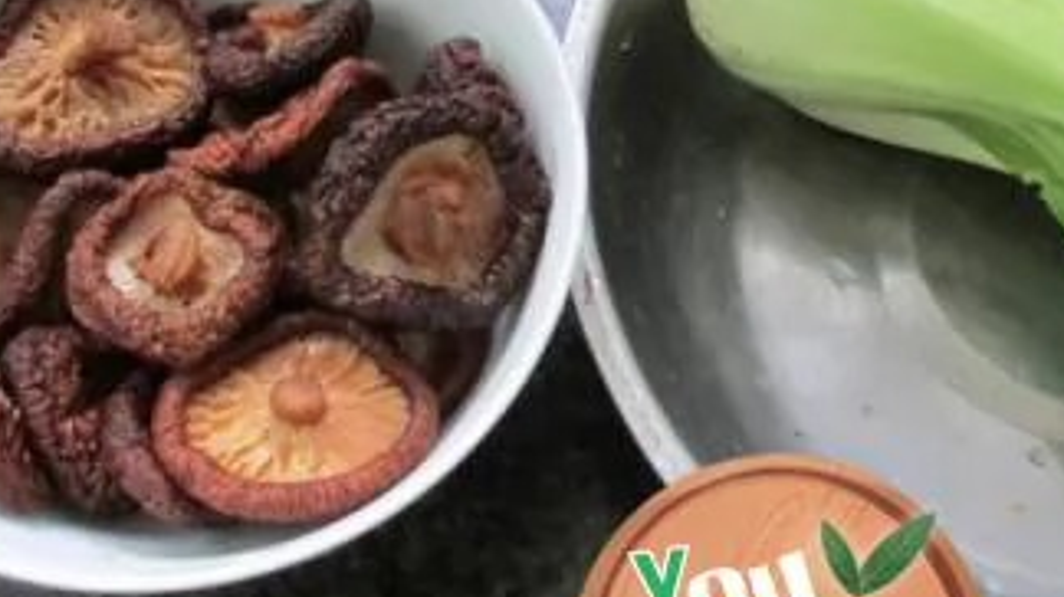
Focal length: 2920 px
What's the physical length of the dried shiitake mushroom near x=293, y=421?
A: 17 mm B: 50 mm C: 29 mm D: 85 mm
B: 50 mm
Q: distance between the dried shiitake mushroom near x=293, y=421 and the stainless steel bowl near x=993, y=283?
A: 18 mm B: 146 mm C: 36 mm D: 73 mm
B: 146 mm
